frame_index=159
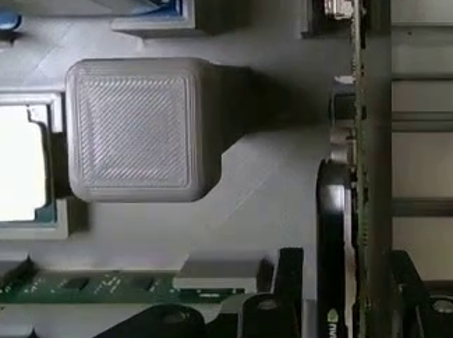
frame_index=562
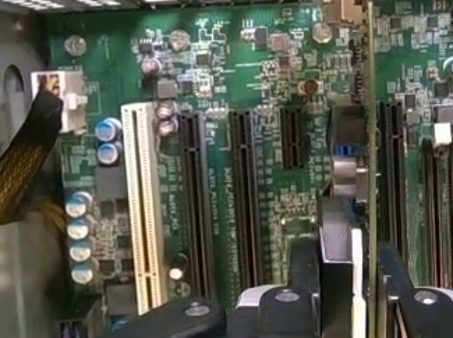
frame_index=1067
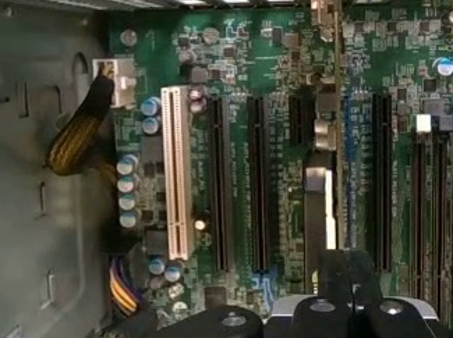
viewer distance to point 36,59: 23.4cm
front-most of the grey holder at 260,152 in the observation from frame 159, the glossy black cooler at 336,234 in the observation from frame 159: The glossy black cooler
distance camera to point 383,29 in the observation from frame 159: 23.1cm
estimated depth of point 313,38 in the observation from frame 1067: 26.3cm
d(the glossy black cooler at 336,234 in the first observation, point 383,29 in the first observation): 10.6cm
